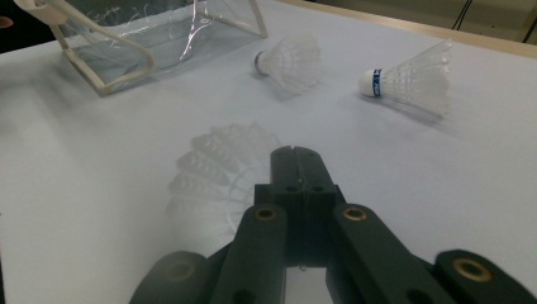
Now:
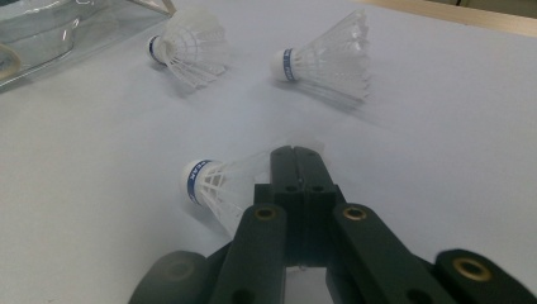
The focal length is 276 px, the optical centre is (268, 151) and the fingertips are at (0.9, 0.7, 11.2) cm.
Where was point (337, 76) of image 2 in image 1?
[423, 93]
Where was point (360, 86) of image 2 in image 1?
[441, 104]
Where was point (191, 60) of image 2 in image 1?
[287, 73]
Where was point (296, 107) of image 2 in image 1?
[381, 117]
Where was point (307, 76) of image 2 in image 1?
[391, 93]
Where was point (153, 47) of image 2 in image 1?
[259, 60]
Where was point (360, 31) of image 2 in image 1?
[448, 57]
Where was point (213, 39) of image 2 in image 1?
[308, 57]
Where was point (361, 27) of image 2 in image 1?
[448, 54]
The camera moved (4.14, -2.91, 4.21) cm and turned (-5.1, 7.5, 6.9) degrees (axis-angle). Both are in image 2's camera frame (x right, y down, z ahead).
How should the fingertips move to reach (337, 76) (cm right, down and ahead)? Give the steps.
Same point in image 1: (423, 93)
Lens distortion: small
Without the rotation = (423, 93) rotated by (5.1, -7.5, -6.9) degrees = (373, 56)
Parallax in x = 373 - 337 = 36 px
Pixels from centre = 373 - 268 = 105 px
Depth = (focal length * move right - pixels from centre * move ahead) / parallax = (276 * 4.14 - 105 * 4.21) / 36 = (1142.64 - 442.05) / 36 = 700.59 / 36 = 19.5 cm
Right of the camera = (x - centre x) * depth / focal length = (337 - 268) * 19.5 / 276 = 4.9 cm
Down from the camera = (y - centre y) * depth / focal length = (76 - 151) * 19.5 / 276 = -5.3 cm
Offset = (right, down, depth) - fingertips = (4.9, -5.3, 19.5) - (0.9, 0.7, 11.2) = (4.0, -6.0, 8.3) cm
Between the fingers? no
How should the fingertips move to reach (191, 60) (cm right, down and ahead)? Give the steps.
Same point in image 1: (287, 73)
Lens distortion: small
Without the rotation = (287, 73) rotated by (5.1, -7.5, -6.9) degrees = (240, 46)
Parallax in x = 240 - 191 = 49 px
Pixels from centre = 240 - 268 = -28 px
Depth = (focal length * move right - pixels from centre * move ahead) / parallax = (276 * 4.14 - (-28) * 4.21) / 49 = (1142.64 - (-117.88)) / 49 = 1260.52 / 49 = 25.7 cm
Right of the camera = (x - centre x) * depth / focal length = (191 - 268) * 25.7 / 276 = -7.2 cm
Down from the camera = (y - centre y) * depth / focal length = (60 - 151) * 25.7 / 276 = -8.5 cm
Offset = (right, down, depth) - fingertips = (-7.2, -8.5, 25.7) - (0.9, 0.7, 11.2) = (-8.1, -9.2, 14.5) cm
Between the fingers? no
